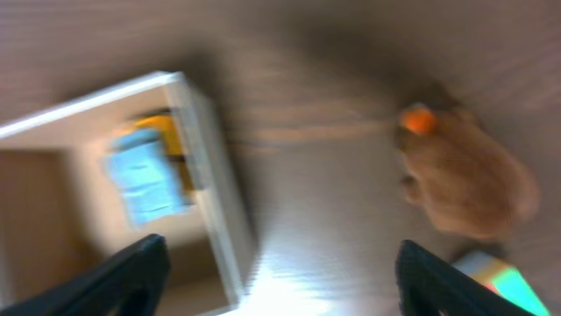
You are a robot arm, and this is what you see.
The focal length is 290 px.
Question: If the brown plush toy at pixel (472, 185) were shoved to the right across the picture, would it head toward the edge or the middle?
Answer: the edge

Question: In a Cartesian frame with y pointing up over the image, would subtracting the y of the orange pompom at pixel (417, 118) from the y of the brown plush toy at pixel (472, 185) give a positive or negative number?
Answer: negative

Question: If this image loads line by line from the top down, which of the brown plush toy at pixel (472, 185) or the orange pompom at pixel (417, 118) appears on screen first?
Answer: the orange pompom

